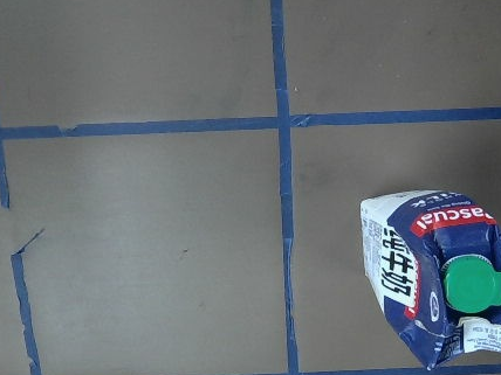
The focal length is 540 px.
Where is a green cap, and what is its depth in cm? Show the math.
Location: (474, 286)
Edge pixels: (475, 255), (475, 312)
Size in pixels = 312 - 255 = 57 px
True size ≈ 3.2 cm
Distance = focal length · true size / size in pixels = 540 · 3.2 / 57 = 30.3 cm
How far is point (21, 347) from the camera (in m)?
0.508
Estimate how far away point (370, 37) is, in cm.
44.6
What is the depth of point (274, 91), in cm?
45.5
